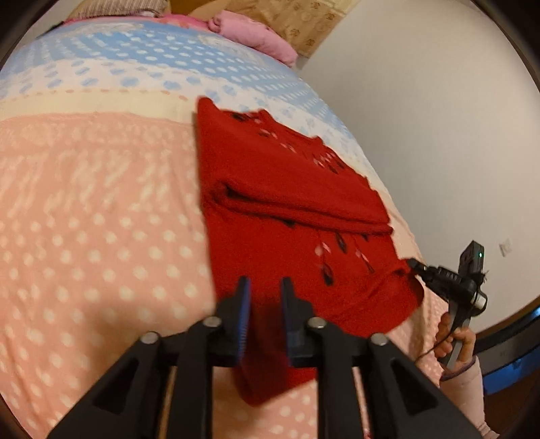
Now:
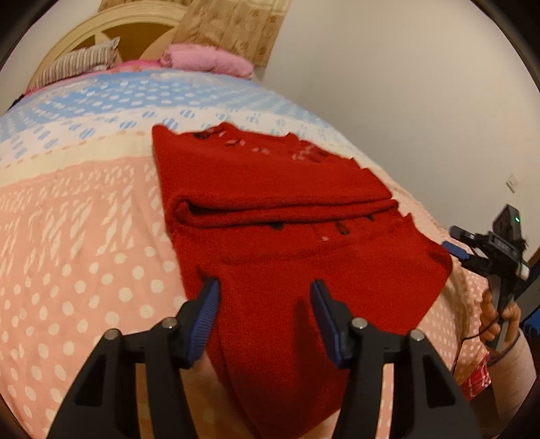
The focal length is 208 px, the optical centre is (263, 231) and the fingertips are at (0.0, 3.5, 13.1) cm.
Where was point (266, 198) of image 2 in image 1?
[289, 197]
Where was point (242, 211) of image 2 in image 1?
[267, 204]
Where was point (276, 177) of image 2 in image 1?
[300, 180]
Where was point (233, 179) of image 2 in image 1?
[265, 172]
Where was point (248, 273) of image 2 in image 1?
[262, 260]
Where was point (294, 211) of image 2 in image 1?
[308, 215]
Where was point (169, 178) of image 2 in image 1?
[211, 156]
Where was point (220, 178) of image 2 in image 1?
[255, 168]
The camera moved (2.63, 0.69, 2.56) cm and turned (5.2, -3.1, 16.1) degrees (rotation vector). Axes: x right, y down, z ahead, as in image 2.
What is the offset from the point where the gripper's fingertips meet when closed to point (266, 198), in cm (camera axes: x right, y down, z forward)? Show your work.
Match in image 1: (289, 197)
Lens distortion: small
Without the rotation = (289, 197) rotated by (-5.2, 3.1, -16.1) degrees = (292, 208)
Shift in x = 292 - 266 = 26 px
Pixels from centre = 292 - 263 = 29 px
Depth = (focal length · move right - pixels from centre · move ahead) / shift = (208 · 2.63 - 29 · 2.56) / 26 = (547.04 - 74.24) / 26 = 472.8 / 26 = 18.2 cm
Right of the camera = (x - centre x) · depth / focal length = (266 - 263) · 18.2 / 208 = 0.3 cm
Down from the camera = (y - centre y) · depth / focal length = (198 - 231) · 18.2 / 208 = -2.9 cm
Offset = (right, down, depth) - fingertips = (0.3, -2.9, 18.2) - (0.0, 3.5, 13.1) = (0.3, -6.4, 5.1) cm
Is that point where the fingertips would close? no
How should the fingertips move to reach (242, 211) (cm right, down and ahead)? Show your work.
Match in image 1: (267, 204)
Lens distortion: small
Without the rotation = (267, 204) rotated by (-5.2, 3.1, -16.1) degrees = (273, 221)
Shift in x = 273 - 242 = 31 px
Pixels from centre = 273 - 263 = 10 px
Depth = (focal length · move right - pixels from centre · move ahead) / shift = (208 · 2.63 - 10 · 2.56) / 31 = (547.04 - 25.6) / 31 = 521.44 / 31 = 16.8 cm
Right of the camera = (x - centre x) · depth / focal length = (242 - 263) · 16.8 / 208 = -1.7 cm
Down from the camera = (y - centre y) · depth / focal length = (211 - 231) · 16.8 / 208 = -1.6 cm
Offset = (right, down, depth) - fingertips = (-1.7, -1.6, 16.8) - (0.0, 3.5, 13.1) = (-1.7, -5.1, 3.7) cm
Is that point where the fingertips would close? no
